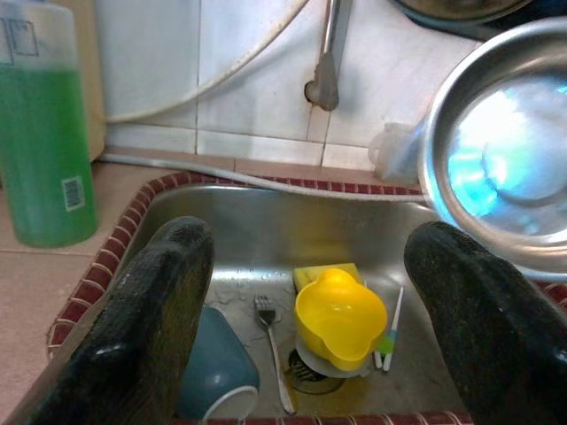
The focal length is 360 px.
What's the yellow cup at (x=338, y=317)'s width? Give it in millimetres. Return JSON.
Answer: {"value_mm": 108}
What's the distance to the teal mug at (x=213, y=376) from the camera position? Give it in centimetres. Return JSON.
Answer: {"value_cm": 31.0}
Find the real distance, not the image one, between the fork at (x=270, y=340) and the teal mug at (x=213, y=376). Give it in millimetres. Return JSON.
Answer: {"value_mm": 136}
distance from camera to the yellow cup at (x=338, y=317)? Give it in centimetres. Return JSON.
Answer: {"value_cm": 42.2}
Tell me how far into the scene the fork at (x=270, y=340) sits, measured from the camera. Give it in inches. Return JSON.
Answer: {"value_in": 17.2}
